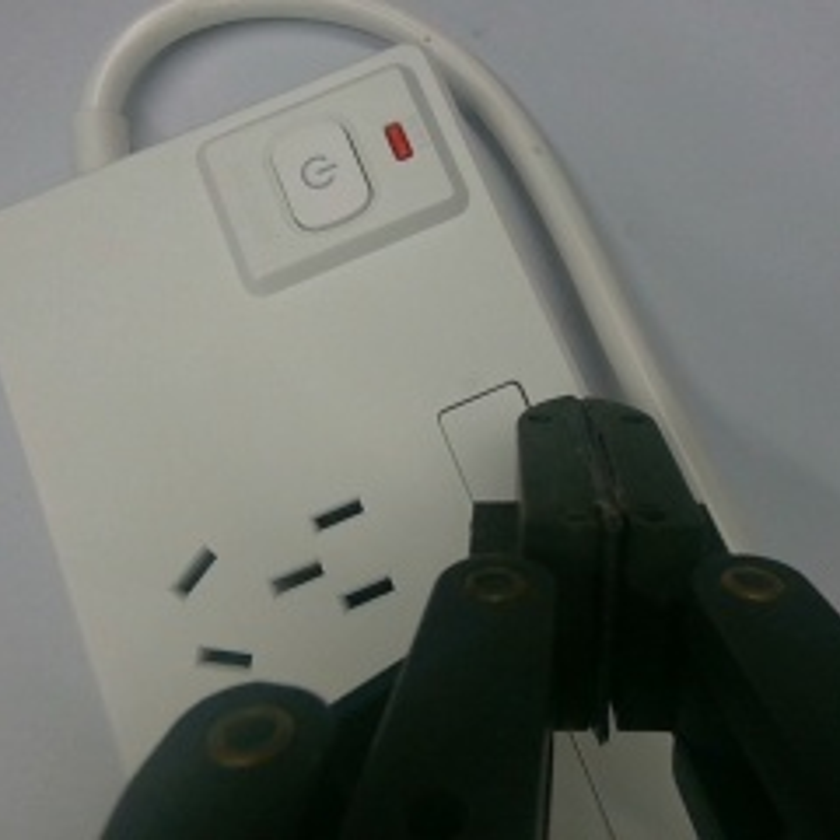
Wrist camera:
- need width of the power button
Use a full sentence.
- The power button measures 1.2 cm across.
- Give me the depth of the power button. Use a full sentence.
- In camera coordinates, the power button has a depth of 12.2 cm.
